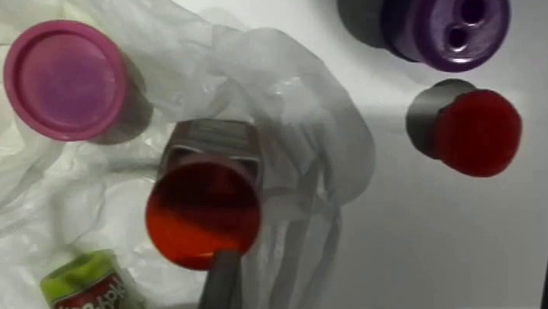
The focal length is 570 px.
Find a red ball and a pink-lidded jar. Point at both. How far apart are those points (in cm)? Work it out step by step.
Red ball: at (477, 133), depth: about 28.7 cm
Pink-lidded jar: at (65, 80), depth: about 24.5 cm
Gap across the image: about 19.3 cm
Depth gap = 28.7 - 24.5 = 4.2 cm
Distance = sqrt(gap across the image^2 + depth gap^2) = sqrt(19.3^2 + 4.2^2) = 19.8 cm
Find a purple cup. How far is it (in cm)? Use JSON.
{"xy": [448, 18], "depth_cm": 24.8}
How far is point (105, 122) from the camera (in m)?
0.246
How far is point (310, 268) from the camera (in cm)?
31.2
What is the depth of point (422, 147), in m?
0.328
